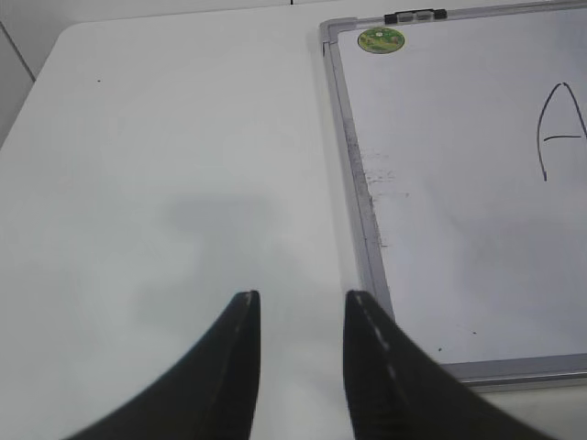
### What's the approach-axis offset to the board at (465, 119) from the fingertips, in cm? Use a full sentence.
For the fingertips to be even with the board at (465, 119), the arm must advance 34.3cm.

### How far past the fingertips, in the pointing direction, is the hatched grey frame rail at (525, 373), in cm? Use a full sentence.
The forward distance from the fingertips along the gripper's pointing direction to the hatched grey frame rail at (525, 373) is 13.7cm.

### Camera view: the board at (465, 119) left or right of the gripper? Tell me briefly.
Measured against the claw, the board at (465, 119) lies right.

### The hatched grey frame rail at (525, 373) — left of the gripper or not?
No

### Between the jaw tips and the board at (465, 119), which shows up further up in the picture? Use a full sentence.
In the picture, the board at (465, 119) appears further up.

